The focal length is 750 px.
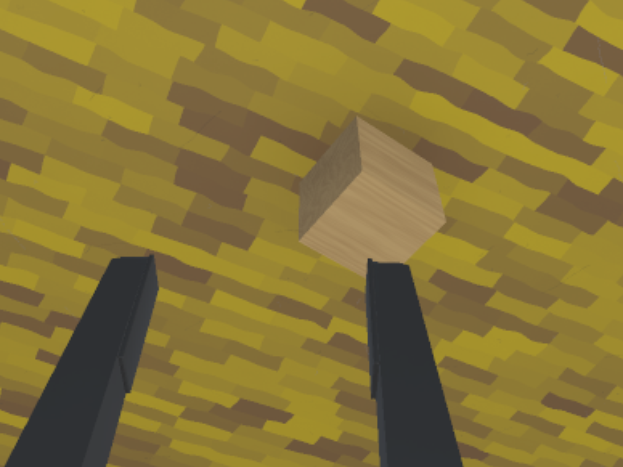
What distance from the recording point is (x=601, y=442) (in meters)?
0.381

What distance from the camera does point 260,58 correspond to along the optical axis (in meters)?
0.252

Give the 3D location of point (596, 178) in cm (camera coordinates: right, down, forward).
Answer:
(10.8, -2.1, 28.3)

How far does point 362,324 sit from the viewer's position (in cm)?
33.0

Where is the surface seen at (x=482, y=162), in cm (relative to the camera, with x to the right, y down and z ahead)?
(6.4, -2.6, 27.8)

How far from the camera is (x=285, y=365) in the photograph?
34.6 centimetres

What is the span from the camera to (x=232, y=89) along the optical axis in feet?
0.850

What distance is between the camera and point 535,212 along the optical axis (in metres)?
0.293

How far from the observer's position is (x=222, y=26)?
0.803 feet

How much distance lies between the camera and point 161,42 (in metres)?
0.248
